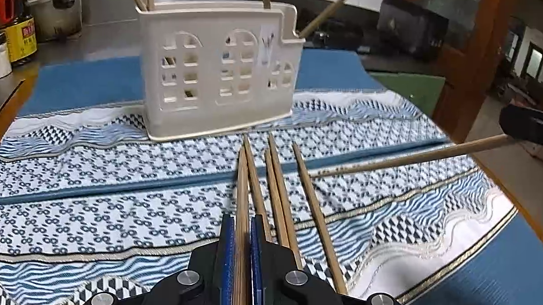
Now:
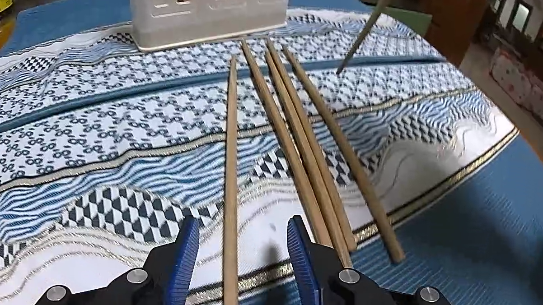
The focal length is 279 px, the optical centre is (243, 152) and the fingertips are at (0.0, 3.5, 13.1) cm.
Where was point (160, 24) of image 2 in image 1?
[168, 117]
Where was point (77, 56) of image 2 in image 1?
[92, 136]
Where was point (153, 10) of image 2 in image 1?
[162, 104]
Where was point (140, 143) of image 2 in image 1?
[142, 241]
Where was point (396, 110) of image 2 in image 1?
[385, 211]
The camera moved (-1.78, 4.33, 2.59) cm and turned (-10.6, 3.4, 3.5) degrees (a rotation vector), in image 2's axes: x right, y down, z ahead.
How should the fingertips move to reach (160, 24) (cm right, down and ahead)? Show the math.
Match in image 1: (168, 117)
Lens distortion: too large to triangulate
Depth by eye ~ 24.9 cm
Right of the camera ~ -8.3 cm
Down from the camera ~ -12.9 cm
From the fingertips = (right, down, depth) - fingertips = (-8.3, -12.9, 24.9) - (0.0, 3.5, 13.1) = (-8.3, -16.4, 11.8) cm
Between the fingers? no
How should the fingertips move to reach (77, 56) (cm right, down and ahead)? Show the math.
Match in image 1: (92, 136)
Lens distortion: too large to triangulate
Depth by eye ~ 25.0 cm
Right of the camera ~ -18.0 cm
Down from the camera ~ -10.5 cm
From the fingertips = (right, down, depth) - fingertips = (-18.0, -10.5, 25.0) - (0.0, 3.5, 13.1) = (-18.0, -14.0, 11.9) cm
Between the fingers? no
